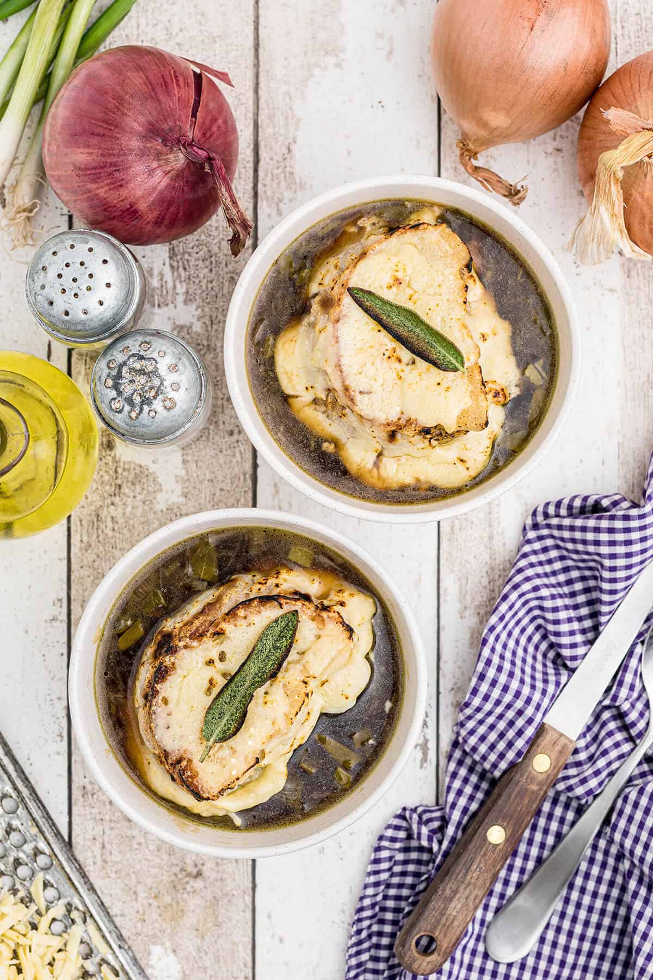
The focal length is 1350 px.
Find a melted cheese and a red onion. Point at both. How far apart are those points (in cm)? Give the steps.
Melted cheese: pixel (384, 375), depth ≈ 50.8 cm
Red onion: pixel (145, 147), depth ≈ 50.9 cm
Offset in the image plane ≈ 12.5 cm
Depth offset = 50.9 - 50.8 = 0.1 cm
Straight-line distance = √(offset in the image plane² + depth offset²) = √(12.5² + 0.1²) = 12.5 cm
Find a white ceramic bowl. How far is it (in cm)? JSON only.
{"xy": [174, 820], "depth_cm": 53.5}
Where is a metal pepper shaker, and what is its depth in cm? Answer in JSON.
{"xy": [151, 389], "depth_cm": 52.5}
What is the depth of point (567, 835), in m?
0.573
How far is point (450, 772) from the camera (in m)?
0.581
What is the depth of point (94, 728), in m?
0.531
